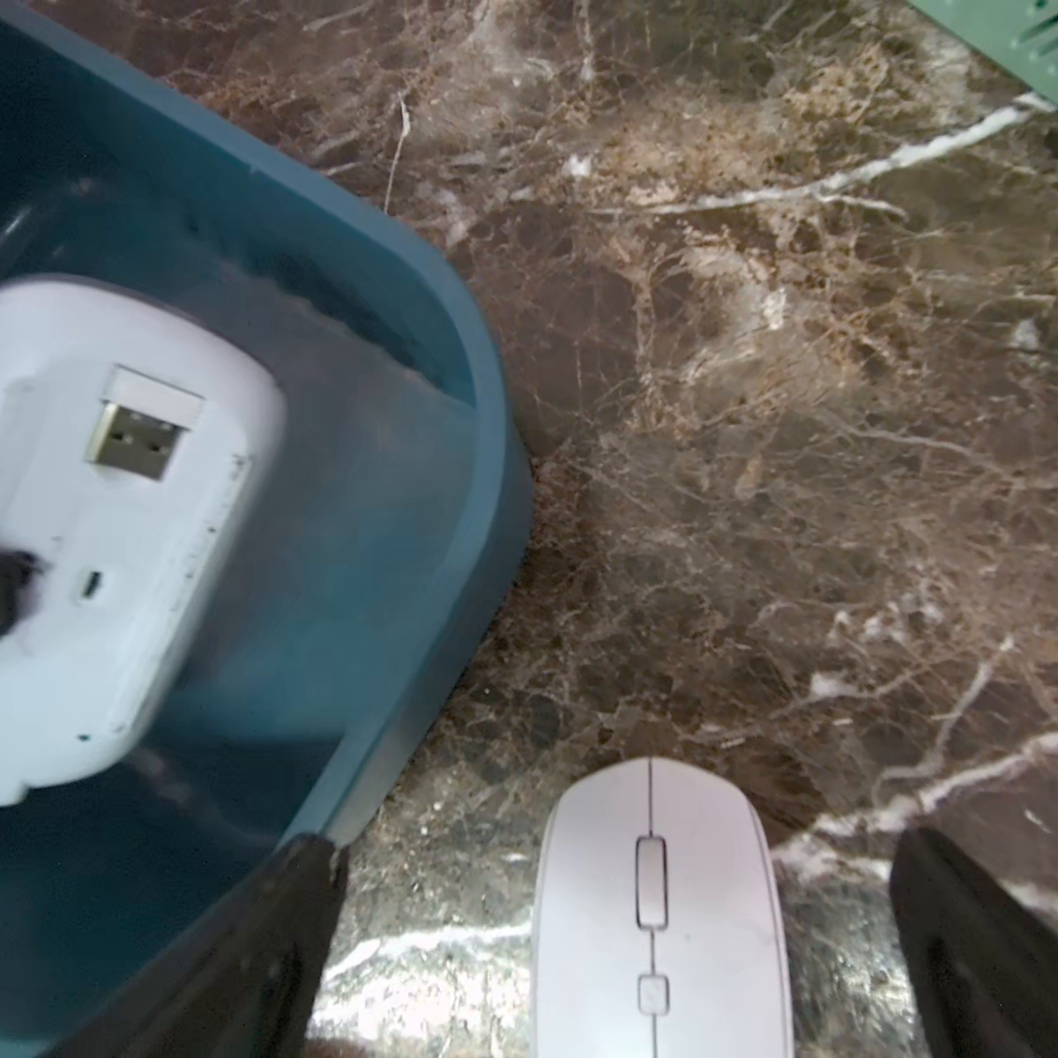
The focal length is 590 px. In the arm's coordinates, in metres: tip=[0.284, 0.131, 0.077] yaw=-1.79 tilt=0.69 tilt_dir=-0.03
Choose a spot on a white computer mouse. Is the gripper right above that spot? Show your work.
White computer mouse: pixel (657, 927)
Where the gripper would land: (641, 804)
Gap right in the picture ≈ 0.004 m
Gap up in the picture ≈ -0.023 m
Picture right, in the arm's axes = (cos(yaw), sin(yaw)) = (cos(-1.79), sin(-1.79)) = (-0.217, -0.976)
Picture up, in the arm's axes = (-sin(yaw), cos(yaw)) = (0.976, -0.217)
Move = gap right · picture right + gap up · picture up = 0.004 · (-0.217, -0.976) + (-0.023) · (0.976, -0.217) = (-0.023, 0.001) m
Target = tip + move = (0.284, 0.131) + (-0.023, 0.001) = (0.261, 0.132) m
Length of the move = √((-0.023)² + 0.001²) = 0.023 m
Lined up (within 0.02 m)? 0.023 ≥ 0.02, so no
